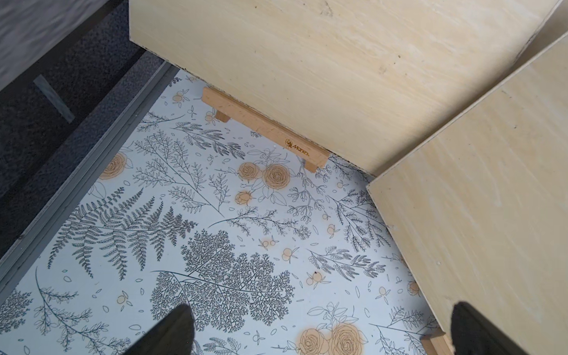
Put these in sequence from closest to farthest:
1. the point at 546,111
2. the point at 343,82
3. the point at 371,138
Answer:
the point at 546,111
the point at 343,82
the point at 371,138

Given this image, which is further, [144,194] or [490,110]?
[144,194]

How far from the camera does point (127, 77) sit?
0.45 m

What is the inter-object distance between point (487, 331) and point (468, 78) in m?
0.27

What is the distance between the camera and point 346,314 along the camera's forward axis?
1.075 feet

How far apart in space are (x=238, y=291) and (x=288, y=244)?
78mm

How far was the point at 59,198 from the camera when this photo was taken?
36.6cm

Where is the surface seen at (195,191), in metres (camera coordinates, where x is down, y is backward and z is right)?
(0.017, -0.374, -0.115)

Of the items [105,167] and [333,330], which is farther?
[105,167]

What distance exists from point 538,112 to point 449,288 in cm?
19.1

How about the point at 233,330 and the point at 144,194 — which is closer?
the point at 233,330

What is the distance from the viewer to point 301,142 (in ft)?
1.16

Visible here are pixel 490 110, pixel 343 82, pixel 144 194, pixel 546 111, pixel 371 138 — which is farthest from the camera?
pixel 144 194

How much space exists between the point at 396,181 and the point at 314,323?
18.9cm

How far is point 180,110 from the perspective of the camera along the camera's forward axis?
1.394ft

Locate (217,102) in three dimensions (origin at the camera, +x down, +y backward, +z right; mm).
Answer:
(-98, -373, -88)

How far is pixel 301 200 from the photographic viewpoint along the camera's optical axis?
1.263 feet

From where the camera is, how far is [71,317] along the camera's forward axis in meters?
0.31

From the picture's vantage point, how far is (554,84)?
20.1 cm

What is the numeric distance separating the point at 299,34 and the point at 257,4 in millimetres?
58

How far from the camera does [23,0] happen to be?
0.28 metres

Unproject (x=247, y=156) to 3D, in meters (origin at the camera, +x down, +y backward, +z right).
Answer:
(-0.030, -0.405, -0.051)

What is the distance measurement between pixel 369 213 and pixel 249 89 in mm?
240
